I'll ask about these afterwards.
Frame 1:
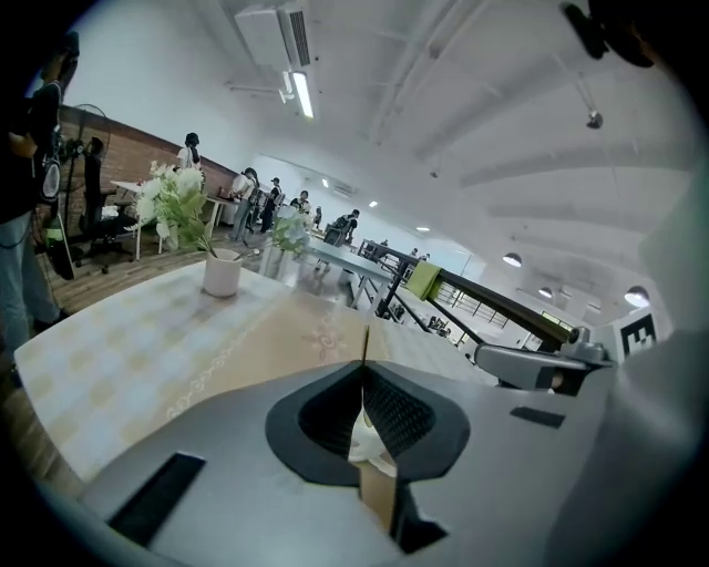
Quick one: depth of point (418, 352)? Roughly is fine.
0.3 m
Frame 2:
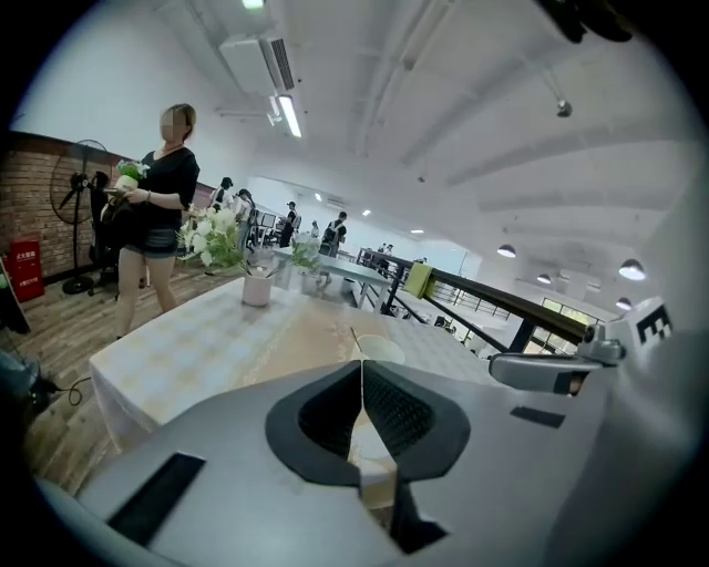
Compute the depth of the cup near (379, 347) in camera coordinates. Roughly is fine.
0.2 m
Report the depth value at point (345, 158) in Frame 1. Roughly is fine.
2.5 m
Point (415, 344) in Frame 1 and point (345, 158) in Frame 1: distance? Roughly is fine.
3.2 m
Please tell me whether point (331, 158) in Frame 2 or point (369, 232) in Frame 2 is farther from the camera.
point (369, 232) in Frame 2
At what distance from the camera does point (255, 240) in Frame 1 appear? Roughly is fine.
2.5 m
